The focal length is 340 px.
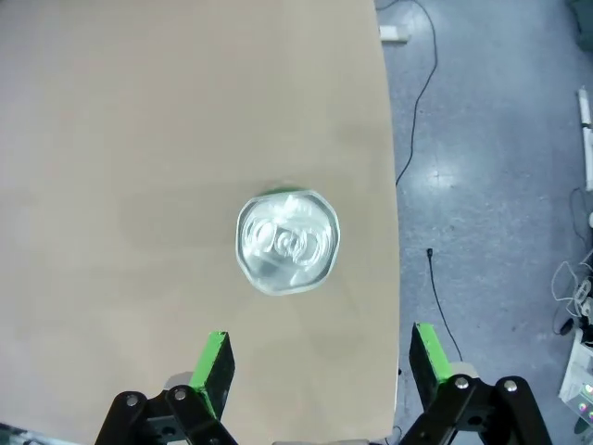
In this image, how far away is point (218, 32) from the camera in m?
0.257

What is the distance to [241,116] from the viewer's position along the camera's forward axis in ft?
0.886

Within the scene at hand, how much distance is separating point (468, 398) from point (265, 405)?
0.280 metres

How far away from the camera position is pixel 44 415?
329 millimetres

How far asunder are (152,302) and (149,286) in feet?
0.055

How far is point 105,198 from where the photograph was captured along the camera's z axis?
280 millimetres

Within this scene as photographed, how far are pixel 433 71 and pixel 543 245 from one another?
0.883 metres

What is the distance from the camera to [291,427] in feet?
1.049

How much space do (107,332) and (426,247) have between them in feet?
3.697

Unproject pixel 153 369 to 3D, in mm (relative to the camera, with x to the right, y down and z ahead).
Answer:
(-138, 141, 309)

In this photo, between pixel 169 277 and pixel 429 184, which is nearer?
pixel 169 277

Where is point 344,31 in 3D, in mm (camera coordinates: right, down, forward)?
(50, -178, 258)

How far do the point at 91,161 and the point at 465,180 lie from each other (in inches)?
47.95

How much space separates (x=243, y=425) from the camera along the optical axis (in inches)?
12.57

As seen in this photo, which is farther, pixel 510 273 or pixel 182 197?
pixel 510 273

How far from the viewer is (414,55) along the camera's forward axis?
1.048m

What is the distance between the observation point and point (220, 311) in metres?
0.298

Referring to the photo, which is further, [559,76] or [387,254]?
[559,76]

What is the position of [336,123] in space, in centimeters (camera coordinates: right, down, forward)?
(4.1, -9.2, 27.1)

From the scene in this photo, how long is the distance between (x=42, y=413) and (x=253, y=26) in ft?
1.773

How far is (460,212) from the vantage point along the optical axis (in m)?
1.158
